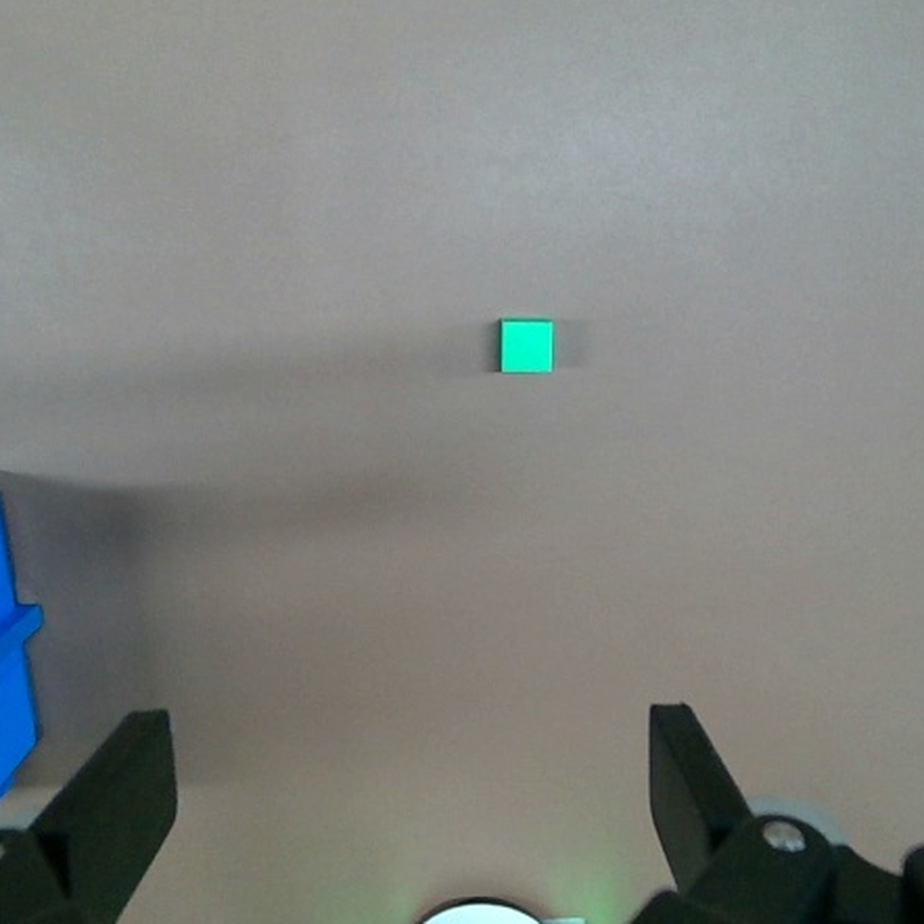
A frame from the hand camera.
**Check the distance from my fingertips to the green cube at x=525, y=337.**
Around 416 mm to the green cube at x=525, y=337.

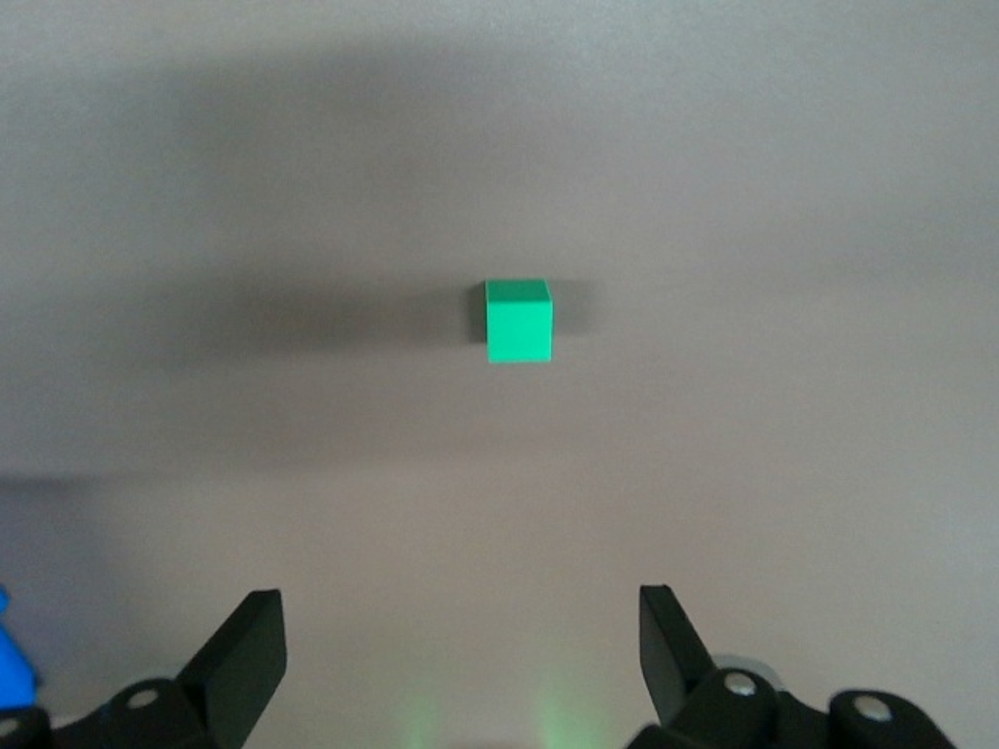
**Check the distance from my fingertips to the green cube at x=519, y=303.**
Around 185 mm to the green cube at x=519, y=303.

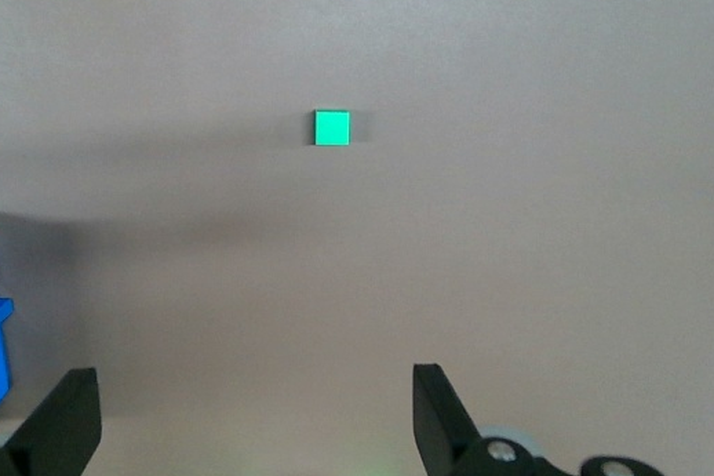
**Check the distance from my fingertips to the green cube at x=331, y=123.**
Around 416 mm to the green cube at x=331, y=123.

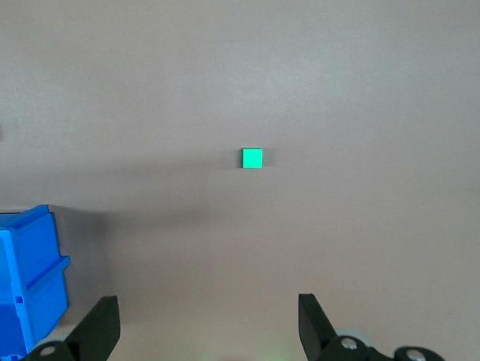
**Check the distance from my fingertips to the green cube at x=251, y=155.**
Around 416 mm to the green cube at x=251, y=155.

